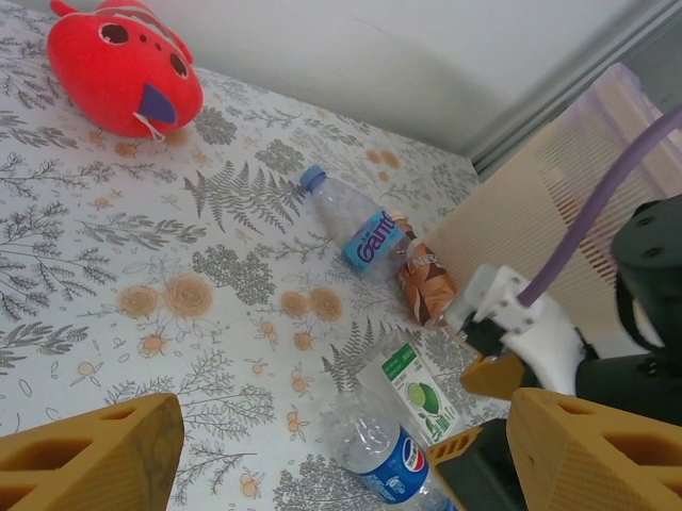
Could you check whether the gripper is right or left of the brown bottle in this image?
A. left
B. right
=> A
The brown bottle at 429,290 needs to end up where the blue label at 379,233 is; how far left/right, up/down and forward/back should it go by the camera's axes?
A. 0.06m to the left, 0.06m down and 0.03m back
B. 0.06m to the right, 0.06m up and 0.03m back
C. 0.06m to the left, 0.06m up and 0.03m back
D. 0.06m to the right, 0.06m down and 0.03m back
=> C
